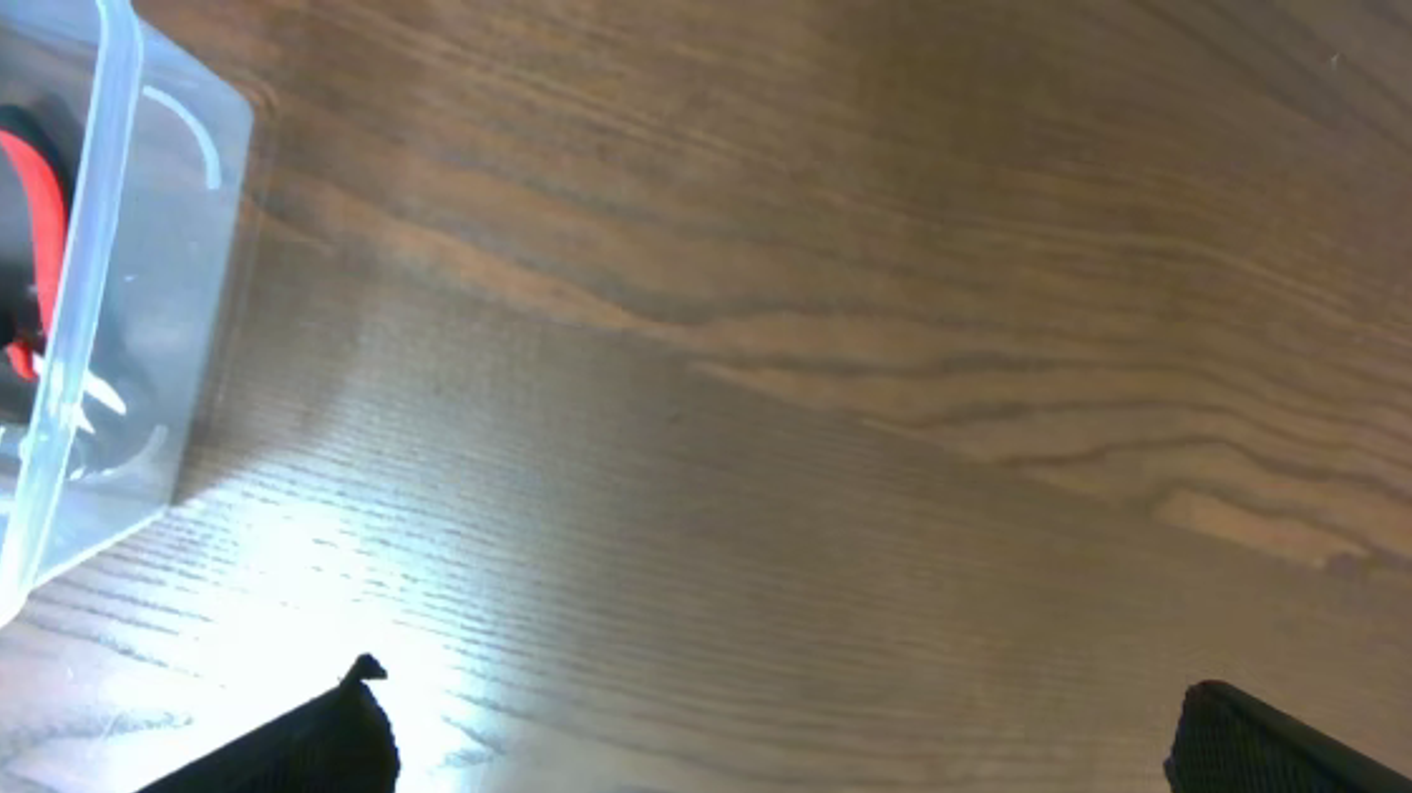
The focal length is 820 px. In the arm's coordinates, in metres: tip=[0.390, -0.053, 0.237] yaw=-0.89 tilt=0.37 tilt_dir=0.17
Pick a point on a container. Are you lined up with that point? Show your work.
Container: at (174, 205)
Where the gripper would land: (666, 470)
Offset right in the picture ~ -0.176 m
Offset up in the picture ~ 0.100 m
Picture right, in the arm's axes = (cos(yaw), sin(yaw)) = (cos(-0.89), sin(-0.89)) = (0.629, -0.777)
Picture up, in the arm's axes = (-sin(yaw), cos(yaw)) = (0.777, 0.629)
Move = offset right * picture right + offset up * picture up = -0.176 * (0.629, -0.777) + 0.100 * (0.777, 0.629) = (-0.033, 0.200) m
New position = tip + move = (0.390, -0.053) + (-0.033, 0.200) = (0.357, 0.147) m
Length of the move = sqrt((-0.033)**2 + 0.200**2) = 0.203 m
Lined up (within 0.02 m)? 0.203 >= 0.02, so no
